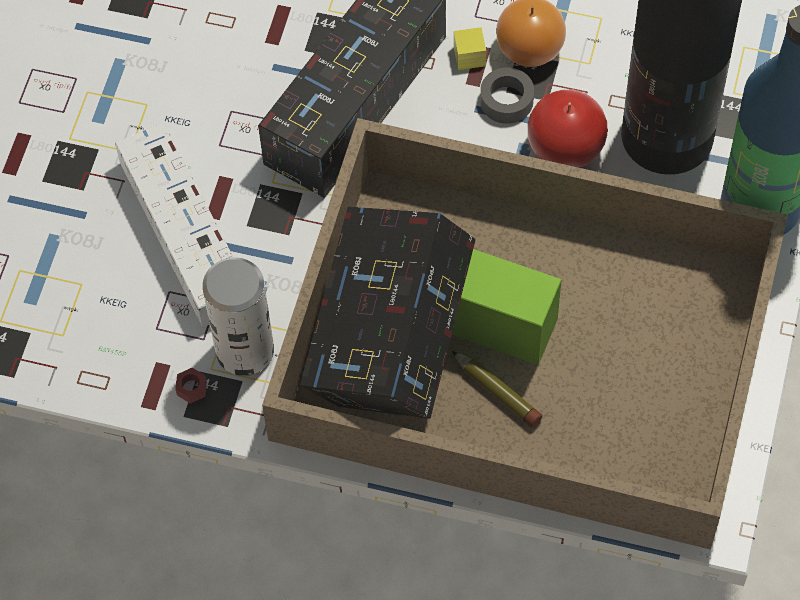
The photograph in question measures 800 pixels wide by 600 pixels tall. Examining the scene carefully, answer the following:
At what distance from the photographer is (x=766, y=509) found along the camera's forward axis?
2755 millimetres

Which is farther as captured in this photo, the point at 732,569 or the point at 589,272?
the point at 589,272

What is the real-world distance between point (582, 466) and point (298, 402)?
25.9cm

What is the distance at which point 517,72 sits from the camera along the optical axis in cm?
215.4

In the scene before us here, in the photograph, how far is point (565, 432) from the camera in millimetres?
1997

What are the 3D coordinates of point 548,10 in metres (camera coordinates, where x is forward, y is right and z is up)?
(2.139, 0.141, 0.275)

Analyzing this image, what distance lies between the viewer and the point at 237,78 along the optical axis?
218.0cm

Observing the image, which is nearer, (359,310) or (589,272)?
(359,310)

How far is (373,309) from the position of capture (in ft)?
6.323

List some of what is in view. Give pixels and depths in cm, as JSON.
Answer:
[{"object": "nut", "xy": [194, 393], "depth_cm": 201.0}, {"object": "can", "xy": [238, 316], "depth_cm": 192.4}]

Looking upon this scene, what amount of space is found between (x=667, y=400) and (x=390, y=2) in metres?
0.462

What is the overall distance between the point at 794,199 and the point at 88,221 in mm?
652

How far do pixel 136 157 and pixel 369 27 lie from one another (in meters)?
0.250

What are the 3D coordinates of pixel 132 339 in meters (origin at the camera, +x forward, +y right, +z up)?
(2.051, -0.243, -0.036)

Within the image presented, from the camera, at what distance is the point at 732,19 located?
1.922m

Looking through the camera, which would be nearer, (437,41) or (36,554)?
(437,41)

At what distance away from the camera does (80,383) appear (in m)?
2.031

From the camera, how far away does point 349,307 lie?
194.1 centimetres
